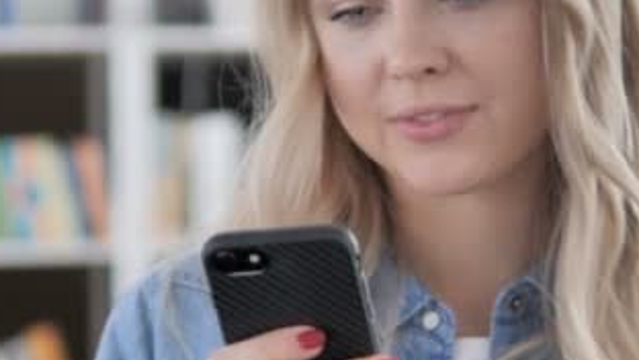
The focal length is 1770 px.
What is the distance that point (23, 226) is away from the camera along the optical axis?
3.45 meters

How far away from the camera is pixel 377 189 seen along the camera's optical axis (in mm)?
1356

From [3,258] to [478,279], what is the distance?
7.22ft

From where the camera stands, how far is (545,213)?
4.44ft

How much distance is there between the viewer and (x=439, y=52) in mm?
1205

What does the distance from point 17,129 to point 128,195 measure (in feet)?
1.43

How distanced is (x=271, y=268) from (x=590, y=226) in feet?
1.03

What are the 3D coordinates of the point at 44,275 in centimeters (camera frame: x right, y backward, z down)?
(-56, -369, 19)

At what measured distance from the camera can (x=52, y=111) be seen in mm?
3739

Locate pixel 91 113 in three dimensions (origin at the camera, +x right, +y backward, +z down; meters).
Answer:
(-0.47, -3.70, -0.14)

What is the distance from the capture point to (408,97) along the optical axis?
1205mm

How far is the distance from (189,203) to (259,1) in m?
2.11

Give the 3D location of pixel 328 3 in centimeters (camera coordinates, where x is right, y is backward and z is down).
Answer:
(1, -126, -13)

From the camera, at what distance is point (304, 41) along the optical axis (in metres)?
1.32

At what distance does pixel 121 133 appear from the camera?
3.41 meters

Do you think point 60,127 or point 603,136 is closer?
point 603,136

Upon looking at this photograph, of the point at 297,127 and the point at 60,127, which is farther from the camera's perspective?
the point at 60,127

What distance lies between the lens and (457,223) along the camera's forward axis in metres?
1.32

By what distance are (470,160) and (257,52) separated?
0.30m

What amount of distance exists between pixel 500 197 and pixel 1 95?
8.30 feet
